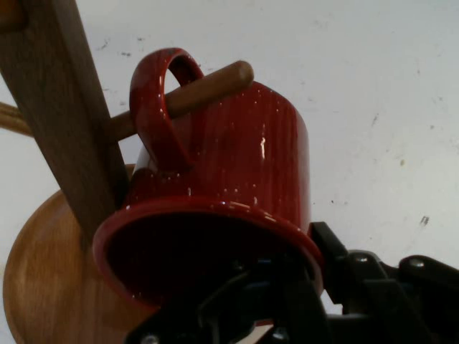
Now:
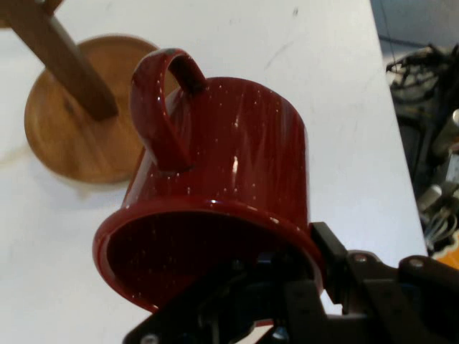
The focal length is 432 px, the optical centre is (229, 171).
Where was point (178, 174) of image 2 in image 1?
moved
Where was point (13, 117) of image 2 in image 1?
[12, 231]
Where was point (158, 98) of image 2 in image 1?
moved
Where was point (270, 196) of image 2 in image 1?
moved
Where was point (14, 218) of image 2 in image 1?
out of view
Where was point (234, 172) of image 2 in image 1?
moved
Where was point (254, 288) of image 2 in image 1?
moved
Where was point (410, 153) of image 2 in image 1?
out of view
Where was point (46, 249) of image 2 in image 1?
out of view
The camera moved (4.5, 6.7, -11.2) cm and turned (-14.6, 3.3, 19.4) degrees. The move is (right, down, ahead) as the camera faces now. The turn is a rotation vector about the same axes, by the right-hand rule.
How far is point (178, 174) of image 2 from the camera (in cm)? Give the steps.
In image 1: it moved, so can't triangulate
Depth ≈ 14.2 cm
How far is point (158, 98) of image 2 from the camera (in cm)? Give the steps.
In image 1: it moved, so can't triangulate
Depth ≈ 12.7 cm
